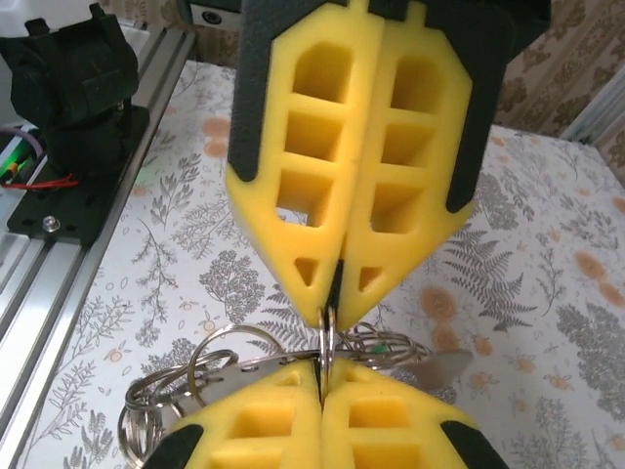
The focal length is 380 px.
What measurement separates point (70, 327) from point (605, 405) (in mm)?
478

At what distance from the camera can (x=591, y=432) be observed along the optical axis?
0.34 metres

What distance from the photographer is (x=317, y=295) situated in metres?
0.08

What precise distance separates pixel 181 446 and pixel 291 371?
2.9cm

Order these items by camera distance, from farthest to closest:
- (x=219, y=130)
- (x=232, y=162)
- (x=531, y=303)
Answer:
(x=219, y=130)
(x=531, y=303)
(x=232, y=162)

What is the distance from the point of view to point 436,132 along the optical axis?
76 mm

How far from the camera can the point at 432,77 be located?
0.08 m

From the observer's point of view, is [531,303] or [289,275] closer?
[289,275]

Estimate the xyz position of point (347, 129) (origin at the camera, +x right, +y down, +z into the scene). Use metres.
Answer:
(0.006, -0.020, 0.073)

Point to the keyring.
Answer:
[327, 337]

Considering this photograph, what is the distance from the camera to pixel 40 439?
247mm

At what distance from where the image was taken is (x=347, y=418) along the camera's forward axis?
0.07m

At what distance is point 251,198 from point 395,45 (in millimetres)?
40

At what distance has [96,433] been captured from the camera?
0.839 ft

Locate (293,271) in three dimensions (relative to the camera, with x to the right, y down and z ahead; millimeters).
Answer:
(-4, 7, 77)

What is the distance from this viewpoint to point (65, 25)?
0.27m

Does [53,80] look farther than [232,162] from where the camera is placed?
Yes

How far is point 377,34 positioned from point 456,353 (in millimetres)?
339
